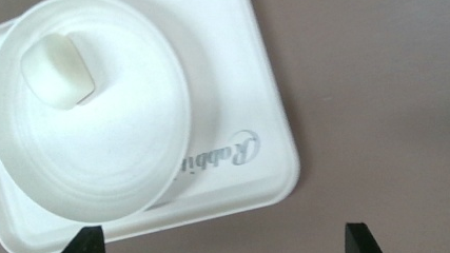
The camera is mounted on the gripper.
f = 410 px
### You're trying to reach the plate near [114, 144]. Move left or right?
Pretty sure it's left.

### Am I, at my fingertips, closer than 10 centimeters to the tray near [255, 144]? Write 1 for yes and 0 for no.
0

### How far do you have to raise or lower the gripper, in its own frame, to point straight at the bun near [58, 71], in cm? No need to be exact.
The TCP, moving up or down in the gripper's own frame to center on the bun near [58, 71], needs to go 5 centimeters up.

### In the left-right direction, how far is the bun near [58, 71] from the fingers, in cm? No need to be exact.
For the bun near [58, 71]: 14 centimeters to the left.

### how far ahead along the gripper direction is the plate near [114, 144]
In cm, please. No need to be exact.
Estimated 20 centimeters.

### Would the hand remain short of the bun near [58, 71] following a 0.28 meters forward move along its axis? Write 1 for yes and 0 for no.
0

